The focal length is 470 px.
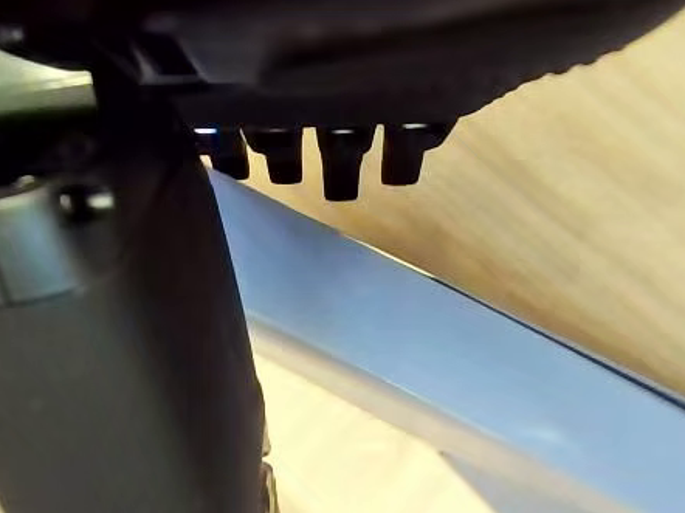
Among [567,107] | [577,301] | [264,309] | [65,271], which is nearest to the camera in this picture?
[65,271]

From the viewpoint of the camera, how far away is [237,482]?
6.8 cm

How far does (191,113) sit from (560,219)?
0.204 meters

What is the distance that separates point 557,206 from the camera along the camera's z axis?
22.6 centimetres

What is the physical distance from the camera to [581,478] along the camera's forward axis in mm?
115

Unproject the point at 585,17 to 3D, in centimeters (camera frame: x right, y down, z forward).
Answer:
(2.6, -2.6, 5.2)

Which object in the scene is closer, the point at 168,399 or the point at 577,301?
the point at 168,399

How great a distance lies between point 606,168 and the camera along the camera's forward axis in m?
0.207

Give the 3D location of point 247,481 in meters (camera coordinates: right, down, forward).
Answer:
(-0.015, 0.034, 0.071)

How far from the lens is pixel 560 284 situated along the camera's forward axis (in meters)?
0.247

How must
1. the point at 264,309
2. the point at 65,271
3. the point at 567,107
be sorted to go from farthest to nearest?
the point at 567,107, the point at 264,309, the point at 65,271

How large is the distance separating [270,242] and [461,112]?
0.052 metres

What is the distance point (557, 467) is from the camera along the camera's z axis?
11.5 cm

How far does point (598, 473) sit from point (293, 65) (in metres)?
0.114

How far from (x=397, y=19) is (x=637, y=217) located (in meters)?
0.198

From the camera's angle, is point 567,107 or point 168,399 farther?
point 567,107

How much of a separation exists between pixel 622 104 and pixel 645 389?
0.120 m

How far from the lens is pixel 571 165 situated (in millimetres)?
214

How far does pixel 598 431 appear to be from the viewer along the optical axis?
118 mm

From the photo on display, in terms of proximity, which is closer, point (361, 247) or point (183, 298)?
point (183, 298)

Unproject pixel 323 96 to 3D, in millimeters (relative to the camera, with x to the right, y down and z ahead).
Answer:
(-3, -22, 64)

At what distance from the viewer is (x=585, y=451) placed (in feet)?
0.381

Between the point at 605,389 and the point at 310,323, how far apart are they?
7.3 cm
